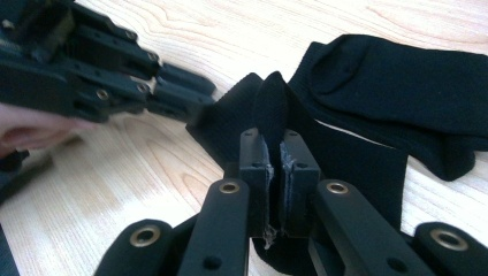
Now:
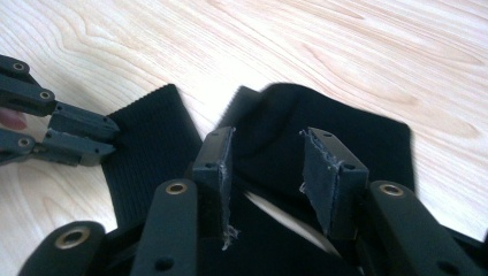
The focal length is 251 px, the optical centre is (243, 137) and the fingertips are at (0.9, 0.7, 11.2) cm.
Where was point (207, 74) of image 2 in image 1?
[277, 38]
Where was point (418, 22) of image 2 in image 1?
out of view
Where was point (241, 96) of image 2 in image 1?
[312, 49]
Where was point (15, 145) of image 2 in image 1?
[135, 89]
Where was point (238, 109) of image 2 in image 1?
[311, 59]
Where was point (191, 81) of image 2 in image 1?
[264, 44]
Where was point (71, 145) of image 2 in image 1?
[179, 94]
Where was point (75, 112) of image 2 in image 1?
[176, 70]
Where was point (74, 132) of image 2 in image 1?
[179, 84]
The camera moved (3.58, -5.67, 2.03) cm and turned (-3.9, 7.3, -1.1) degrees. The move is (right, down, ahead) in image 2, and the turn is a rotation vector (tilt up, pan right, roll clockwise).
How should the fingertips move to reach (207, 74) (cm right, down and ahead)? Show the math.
Match in image 1: (277, 38)
Lens distortion: small
With the camera's turn undone = (277, 38) rotated by (3.9, -7.3, 1.1) degrees = (247, 19)
Disparity in y = 19 − 74 = -55 px
Pixels from centre = 19 − 137 = -118 px
Depth = (focal length × move down − pixels from centre × move ahead) ÷ disparity = (251 × (-5.67) − (-118) × 2.03) ÷ (-55) = (-1423.17 − (-239.54)) ÷ (-55) = -1183.63 ÷ (-55) = 21.5 cm
Right of the camera = (x − centre x) × depth ÷ focal length = (207 − 243) × 21.5 ÷ 251 = -3.1 cm
Down from the camera = (y − centre y) × depth ÷ focal length = (74 − 137) × 21.5 ÷ 251 = -5.4 cm
From the fingertips = (right, down, depth) − fingertips = (-3.1, -5.4, 21.5) − (0.9, 0.7, 11.2) = (-4.0, -6.1, 10.3) cm
Would the fingertips close on that exact spot? no
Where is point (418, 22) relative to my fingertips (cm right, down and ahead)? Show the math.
Match in image 1: out of view, so can't triangulate
Depth by eye ≈ 22.0 cm
Right of the camera ≈ 15.5 cm
Down from the camera ≈ -10.2 cm
From the fingertips = (right, down, depth) − fingertips = (15.5, -10.2, 22.0) − (0.9, 0.7, 11.2) = (14.6, -10.9, 10.8) cm
Would the fingertips close on that exact spot? no
